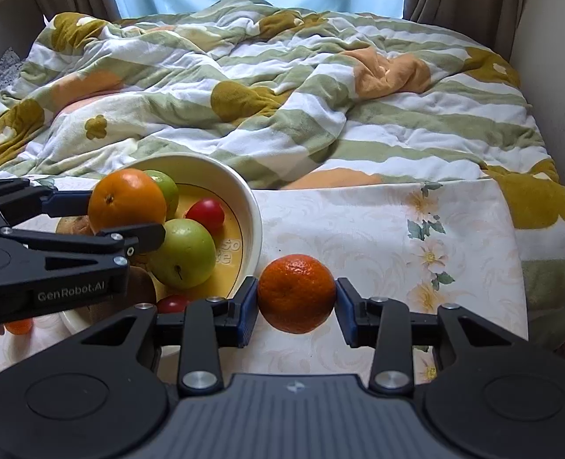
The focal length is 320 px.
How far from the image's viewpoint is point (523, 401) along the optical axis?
4.3 centimetres

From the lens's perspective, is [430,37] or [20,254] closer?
[20,254]

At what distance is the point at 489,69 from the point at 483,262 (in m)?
0.773

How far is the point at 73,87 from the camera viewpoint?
717mm

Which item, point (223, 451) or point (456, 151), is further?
point (456, 151)

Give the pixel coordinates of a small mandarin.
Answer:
[20, 326]

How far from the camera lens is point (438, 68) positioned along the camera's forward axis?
2.261ft

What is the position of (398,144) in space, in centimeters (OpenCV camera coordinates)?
(22.8, -16.5, 60.2)

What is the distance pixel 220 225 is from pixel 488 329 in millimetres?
232

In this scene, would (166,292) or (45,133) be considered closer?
(166,292)

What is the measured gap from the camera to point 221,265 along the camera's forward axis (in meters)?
0.263

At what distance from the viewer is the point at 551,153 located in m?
0.685

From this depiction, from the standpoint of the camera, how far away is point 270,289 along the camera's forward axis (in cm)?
12.6

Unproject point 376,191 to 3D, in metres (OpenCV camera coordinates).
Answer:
(0.091, -0.036, 0.309)

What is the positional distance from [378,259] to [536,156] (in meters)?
0.512

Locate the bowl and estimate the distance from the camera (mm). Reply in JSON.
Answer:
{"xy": [253, 219], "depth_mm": 251}

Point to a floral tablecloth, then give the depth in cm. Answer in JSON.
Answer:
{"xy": [400, 245], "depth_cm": 26.6}

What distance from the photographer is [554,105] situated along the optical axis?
0.642 metres

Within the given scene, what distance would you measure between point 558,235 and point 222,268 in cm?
43.9

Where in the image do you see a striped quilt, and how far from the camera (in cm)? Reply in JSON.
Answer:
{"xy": [273, 83], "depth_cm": 72.9}

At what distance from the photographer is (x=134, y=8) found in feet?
3.922
